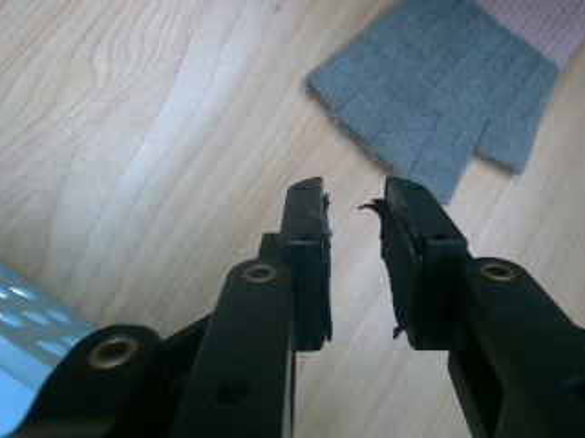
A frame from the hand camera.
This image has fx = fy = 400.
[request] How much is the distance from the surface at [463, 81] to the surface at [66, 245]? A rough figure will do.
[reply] 208mm
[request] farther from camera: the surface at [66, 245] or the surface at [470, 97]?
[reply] the surface at [470, 97]
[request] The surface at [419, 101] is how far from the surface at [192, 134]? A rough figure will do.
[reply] 114mm
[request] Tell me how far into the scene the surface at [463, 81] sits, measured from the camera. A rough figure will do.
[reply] 205mm
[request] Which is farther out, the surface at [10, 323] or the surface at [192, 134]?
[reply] the surface at [192, 134]
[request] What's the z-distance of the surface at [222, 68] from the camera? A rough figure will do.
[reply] 198mm
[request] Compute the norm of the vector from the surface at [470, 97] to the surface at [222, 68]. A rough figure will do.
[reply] 130mm
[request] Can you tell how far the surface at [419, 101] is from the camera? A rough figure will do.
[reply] 199mm
